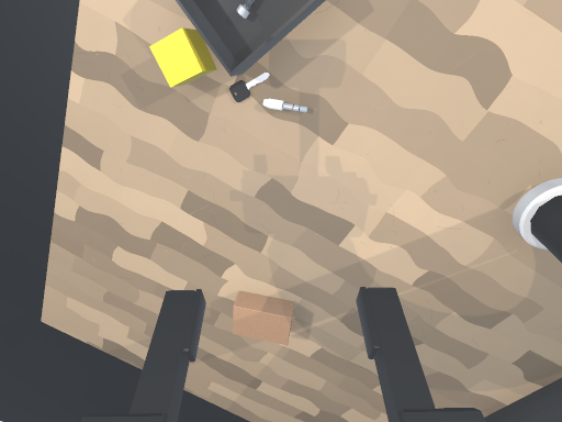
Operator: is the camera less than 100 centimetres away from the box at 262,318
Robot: yes
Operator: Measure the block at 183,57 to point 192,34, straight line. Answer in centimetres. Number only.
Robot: 2.9
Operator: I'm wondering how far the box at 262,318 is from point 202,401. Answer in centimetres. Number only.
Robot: 230.8
